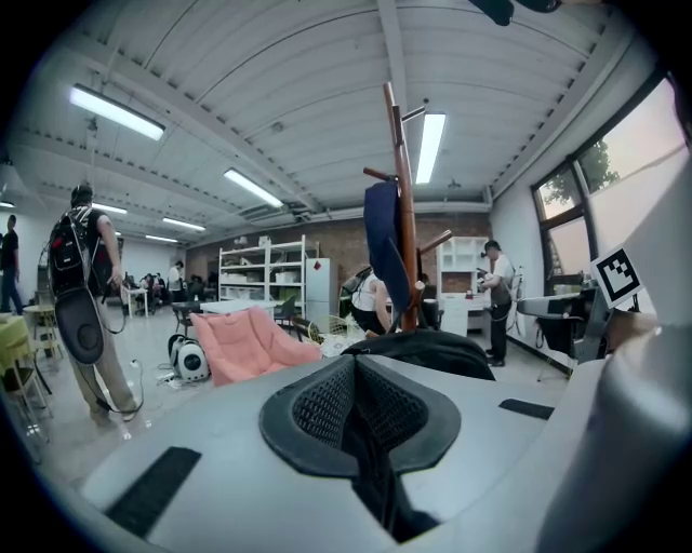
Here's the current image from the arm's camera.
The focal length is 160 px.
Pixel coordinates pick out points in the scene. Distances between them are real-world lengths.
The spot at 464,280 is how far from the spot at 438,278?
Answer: approx. 0.55 m
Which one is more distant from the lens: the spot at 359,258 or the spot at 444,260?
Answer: the spot at 359,258
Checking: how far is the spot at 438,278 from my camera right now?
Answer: approx. 2.87 m
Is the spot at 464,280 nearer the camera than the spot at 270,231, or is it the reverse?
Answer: the spot at 464,280
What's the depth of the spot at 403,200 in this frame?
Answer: approx. 0.32 m
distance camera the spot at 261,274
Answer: approx. 3.57 m
